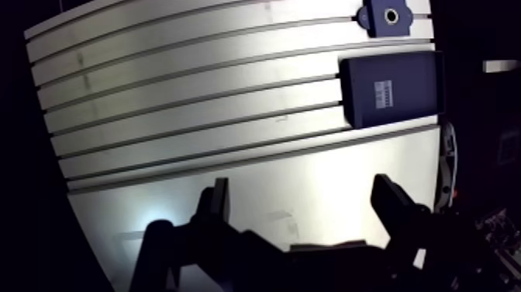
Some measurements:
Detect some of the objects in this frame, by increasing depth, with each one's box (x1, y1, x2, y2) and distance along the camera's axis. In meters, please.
blue mounting block: [357, 0, 413, 37]; 0.444 m
dark blue box: [340, 51, 444, 129]; 0.504 m

